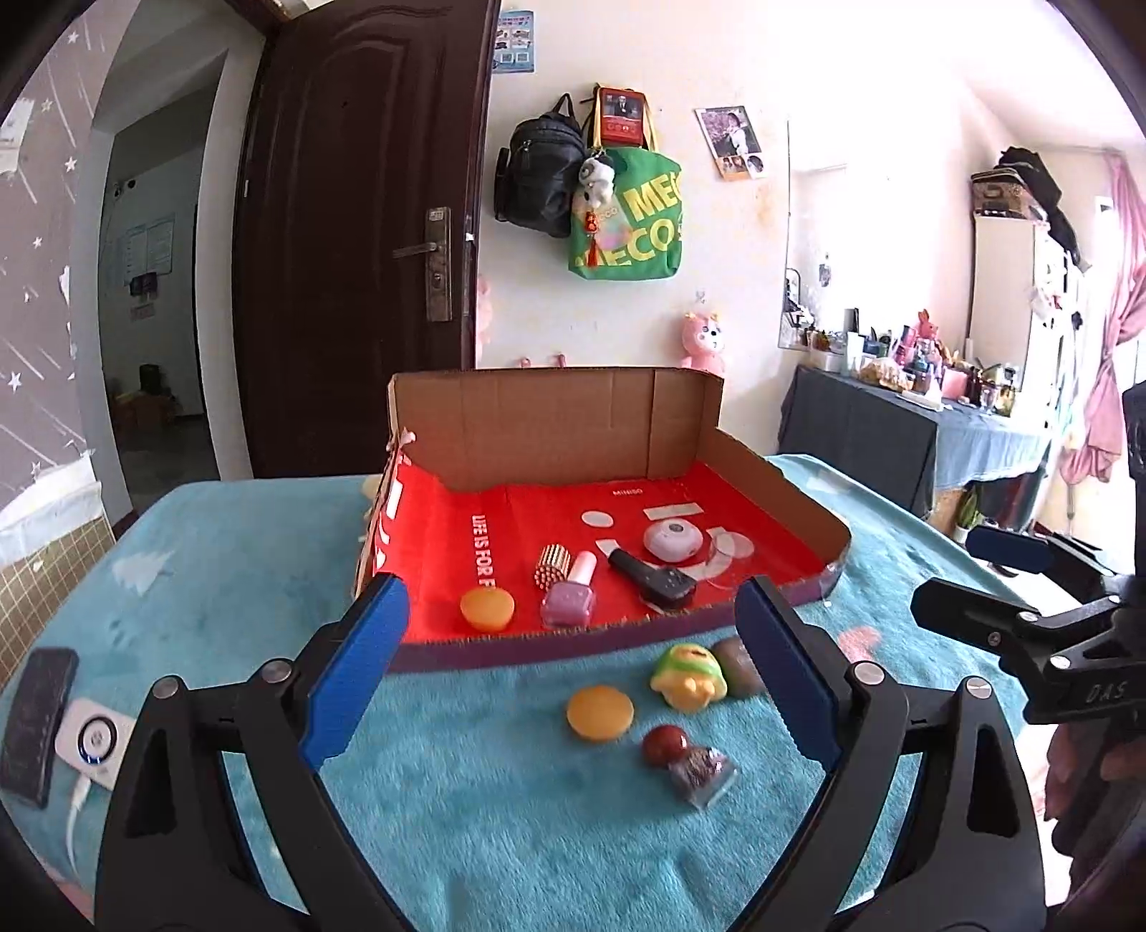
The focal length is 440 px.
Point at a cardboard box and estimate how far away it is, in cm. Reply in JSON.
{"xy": [531, 431], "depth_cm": 47.6}
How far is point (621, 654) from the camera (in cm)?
27.6
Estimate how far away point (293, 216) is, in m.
0.882
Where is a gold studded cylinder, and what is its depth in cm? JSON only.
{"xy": [555, 561], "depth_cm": 32.8}
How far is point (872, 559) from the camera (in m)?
0.369
